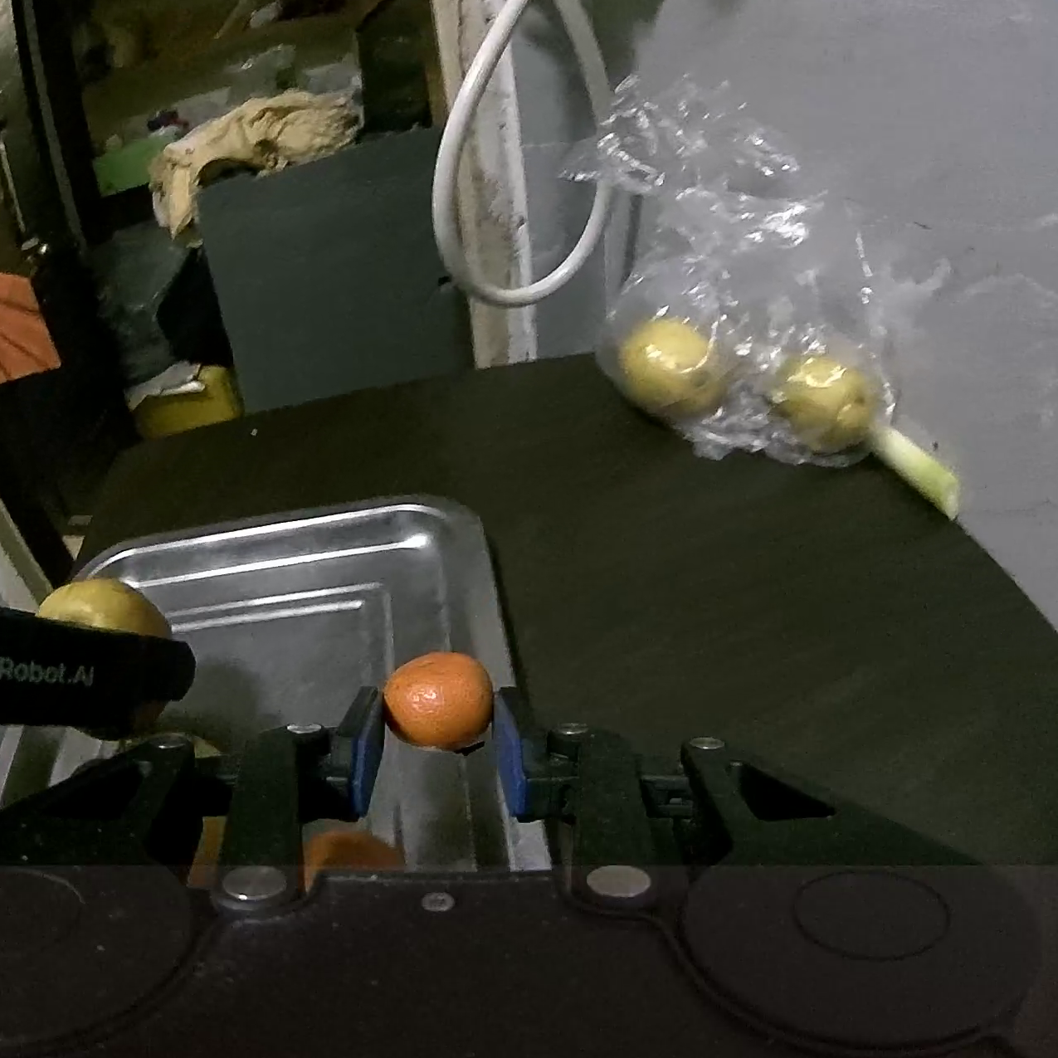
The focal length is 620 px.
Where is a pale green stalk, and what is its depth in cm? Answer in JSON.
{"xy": [921, 473], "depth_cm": 26.9}
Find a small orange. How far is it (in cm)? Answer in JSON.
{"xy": [437, 701], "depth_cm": 14.4}
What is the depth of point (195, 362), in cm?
149.2
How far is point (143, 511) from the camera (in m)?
0.34
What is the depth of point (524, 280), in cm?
65.1
